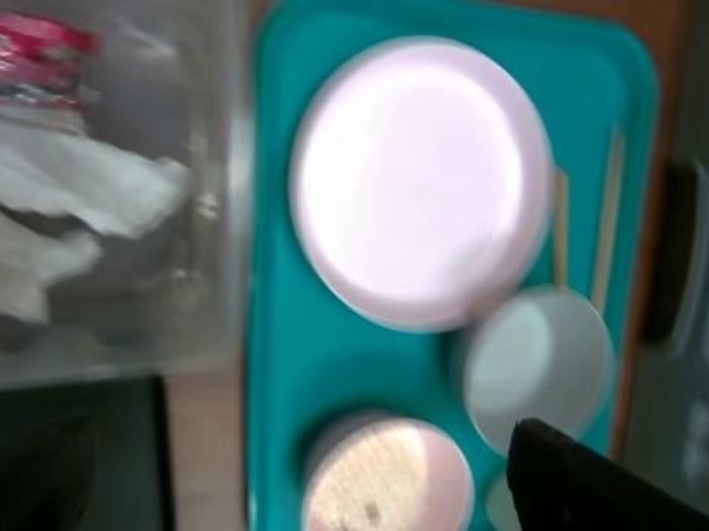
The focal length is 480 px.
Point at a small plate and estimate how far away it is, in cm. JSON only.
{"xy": [423, 168], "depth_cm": 33.2}
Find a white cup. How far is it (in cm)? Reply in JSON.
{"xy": [536, 375], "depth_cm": 38.3}
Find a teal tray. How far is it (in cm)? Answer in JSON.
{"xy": [334, 366], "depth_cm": 33.8}
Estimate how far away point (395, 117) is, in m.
0.320
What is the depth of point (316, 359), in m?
0.334
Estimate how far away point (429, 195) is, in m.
0.336
